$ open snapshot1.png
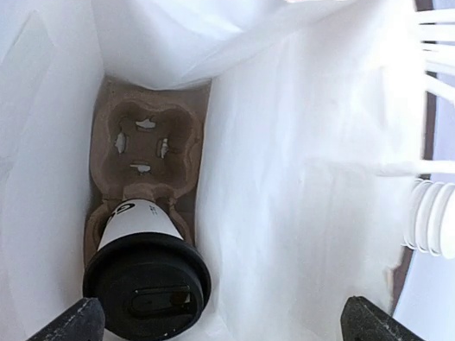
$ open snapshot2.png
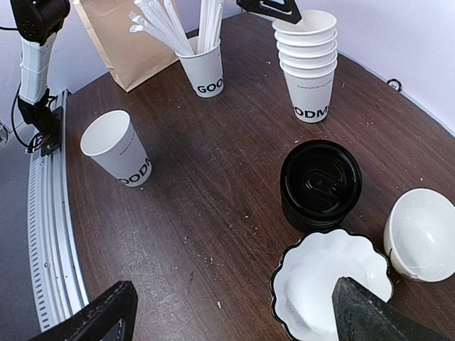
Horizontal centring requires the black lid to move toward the left.
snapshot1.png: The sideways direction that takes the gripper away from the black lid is right.
